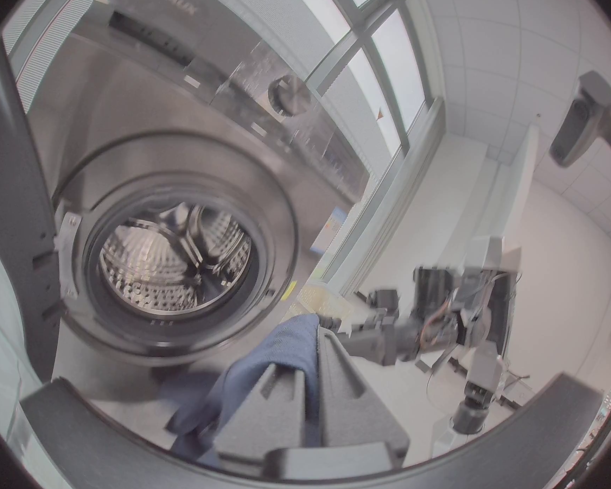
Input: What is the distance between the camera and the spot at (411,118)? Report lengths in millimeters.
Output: 1779 millimeters
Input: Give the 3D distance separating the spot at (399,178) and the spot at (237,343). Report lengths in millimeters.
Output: 2163 millimeters
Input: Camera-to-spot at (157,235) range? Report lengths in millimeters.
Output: 440 millimeters
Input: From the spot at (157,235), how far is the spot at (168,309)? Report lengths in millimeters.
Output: 223 millimeters
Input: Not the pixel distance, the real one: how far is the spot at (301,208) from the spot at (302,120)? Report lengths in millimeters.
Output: 154 millimeters
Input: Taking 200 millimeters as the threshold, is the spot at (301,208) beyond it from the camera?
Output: yes
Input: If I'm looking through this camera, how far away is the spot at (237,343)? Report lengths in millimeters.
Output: 430 millimeters
